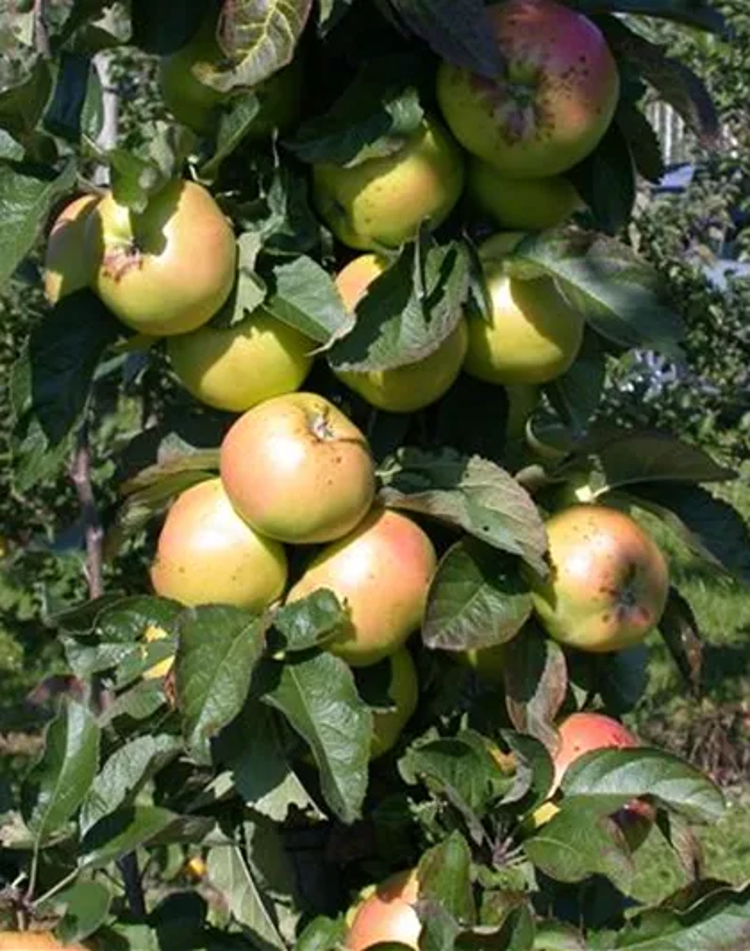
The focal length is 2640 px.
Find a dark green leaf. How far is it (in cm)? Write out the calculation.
Location: (327, 725)
Edge pixels: (300, 662), (359, 812)
Size in pixels = √((359 - 300)² + (812 - 662)²) = 161 px
Physical size ≈ 7.2 cm
Depth = focal length · physical size / size in pixels = 2640 · 7.2 / 161 = 118.1 cm
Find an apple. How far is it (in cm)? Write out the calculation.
Location: (163, 259)
Edge pixels: (86, 243), (234, 273)
Size in pixels = √((234 - 86)² + (273 - 243)²) = 151 px
Physical size ≈ 6.9 cm
Depth = focal length · physical size / size in pixels = 2640 · 6.9 / 151 = 120.6 cm
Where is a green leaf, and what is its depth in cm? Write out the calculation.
Location: (606, 286)
Edge pixels: (529, 236), (679, 339)
Size in pixels = √((679 - 529)² + (339 - 236)²) = 182 px
Physical size ≈ 8.5 cm
Depth = focal length · physical size / size in pixels = 2640 · 8.5 / 182 = 123.3 cm
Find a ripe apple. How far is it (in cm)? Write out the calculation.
Location: (404, 377)
Edge pixels: (347, 264), (429, 404)
Size in pixels = √((429 - 347)² + (404 - 264)²) = 162 px
Physical size ≈ 7.6 cm
Depth = focal length · physical size / size in pixels = 2640 · 7.6 / 162 = 123.9 cm
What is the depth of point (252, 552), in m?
1.231
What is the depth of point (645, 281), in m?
1.231
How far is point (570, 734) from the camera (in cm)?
129.2
